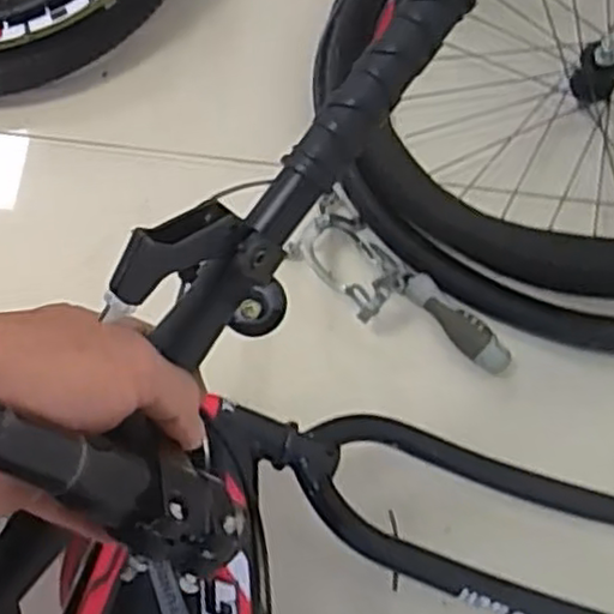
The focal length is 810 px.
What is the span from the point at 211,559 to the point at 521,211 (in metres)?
0.628

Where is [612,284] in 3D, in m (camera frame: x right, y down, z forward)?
(0.271, -0.024, 0.787)

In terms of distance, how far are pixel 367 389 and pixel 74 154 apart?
0.385 m

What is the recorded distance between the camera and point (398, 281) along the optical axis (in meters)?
0.799

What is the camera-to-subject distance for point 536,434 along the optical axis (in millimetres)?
766

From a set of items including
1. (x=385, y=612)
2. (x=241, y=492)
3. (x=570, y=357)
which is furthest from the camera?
(x=570, y=357)

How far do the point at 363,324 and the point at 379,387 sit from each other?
67 mm

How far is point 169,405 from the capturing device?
0.331 meters

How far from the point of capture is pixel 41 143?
32.45 inches

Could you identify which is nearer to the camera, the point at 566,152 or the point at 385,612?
the point at 385,612

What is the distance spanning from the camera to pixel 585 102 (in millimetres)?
854

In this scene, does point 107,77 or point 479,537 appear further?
point 107,77

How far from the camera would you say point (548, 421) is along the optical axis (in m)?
0.773

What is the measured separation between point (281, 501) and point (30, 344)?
1.522 feet

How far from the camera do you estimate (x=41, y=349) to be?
284 millimetres

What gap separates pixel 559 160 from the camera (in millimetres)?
868

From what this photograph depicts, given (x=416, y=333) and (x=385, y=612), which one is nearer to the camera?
(x=385, y=612)

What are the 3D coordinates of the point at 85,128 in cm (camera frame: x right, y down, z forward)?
(-23.9, -19.2, 84.0)

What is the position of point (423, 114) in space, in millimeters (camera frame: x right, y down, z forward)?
(118, -201, 852)

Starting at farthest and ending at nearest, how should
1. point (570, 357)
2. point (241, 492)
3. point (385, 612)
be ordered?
point (570, 357) > point (385, 612) > point (241, 492)

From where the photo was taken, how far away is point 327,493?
0.648 metres

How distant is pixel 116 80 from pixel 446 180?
37.5cm

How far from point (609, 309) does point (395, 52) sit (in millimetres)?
521
